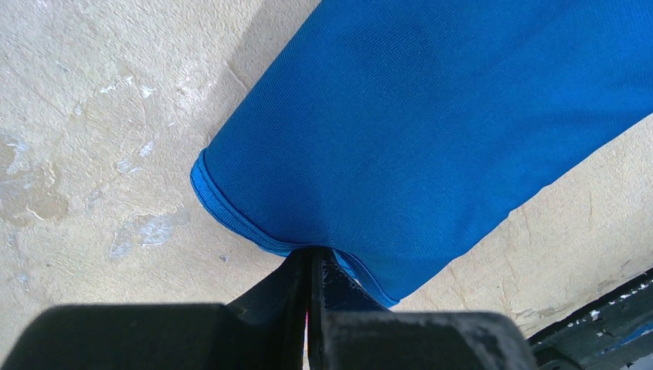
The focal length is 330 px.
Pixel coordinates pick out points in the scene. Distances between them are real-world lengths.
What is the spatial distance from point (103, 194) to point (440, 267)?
0.139 metres

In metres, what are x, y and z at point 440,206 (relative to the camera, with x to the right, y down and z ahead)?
(0.043, 0.007, 0.130)

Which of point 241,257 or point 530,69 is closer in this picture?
point 530,69

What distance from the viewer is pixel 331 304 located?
80mm

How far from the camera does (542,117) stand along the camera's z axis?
4.79 inches

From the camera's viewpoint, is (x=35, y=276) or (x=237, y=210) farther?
(x=35, y=276)

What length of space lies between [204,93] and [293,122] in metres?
0.030

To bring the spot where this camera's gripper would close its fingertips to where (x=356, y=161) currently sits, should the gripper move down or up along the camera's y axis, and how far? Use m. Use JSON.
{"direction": "up", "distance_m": 0.034}

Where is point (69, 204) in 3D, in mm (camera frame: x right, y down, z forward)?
(-97, 6, 121)

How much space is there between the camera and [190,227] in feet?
0.445

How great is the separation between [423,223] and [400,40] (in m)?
0.068

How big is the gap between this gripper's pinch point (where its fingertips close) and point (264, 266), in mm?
27

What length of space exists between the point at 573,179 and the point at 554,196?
0.011 m

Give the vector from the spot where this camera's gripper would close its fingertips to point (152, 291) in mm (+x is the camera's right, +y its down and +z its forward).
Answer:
(-76, 24, 6)

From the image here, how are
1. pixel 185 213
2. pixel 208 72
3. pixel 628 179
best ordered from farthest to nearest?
pixel 628 179, pixel 185 213, pixel 208 72

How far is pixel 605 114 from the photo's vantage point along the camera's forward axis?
12.6 cm

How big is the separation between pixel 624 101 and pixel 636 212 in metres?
0.087

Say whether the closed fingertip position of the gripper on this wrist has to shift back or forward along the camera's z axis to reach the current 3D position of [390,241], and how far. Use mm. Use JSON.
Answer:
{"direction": "back", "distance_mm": 18}

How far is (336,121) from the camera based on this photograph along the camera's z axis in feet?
0.349

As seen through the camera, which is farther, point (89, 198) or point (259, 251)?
point (259, 251)

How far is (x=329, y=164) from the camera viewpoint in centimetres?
11.3

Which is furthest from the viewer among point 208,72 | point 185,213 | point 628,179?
point 628,179

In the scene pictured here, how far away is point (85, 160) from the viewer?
0.112 meters

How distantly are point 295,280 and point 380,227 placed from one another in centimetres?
4.4

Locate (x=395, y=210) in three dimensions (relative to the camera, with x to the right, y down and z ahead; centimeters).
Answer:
(2.4, 0.9, 12.6)

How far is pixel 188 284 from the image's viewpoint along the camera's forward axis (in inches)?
6.11

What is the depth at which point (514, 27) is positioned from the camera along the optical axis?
0.102 m
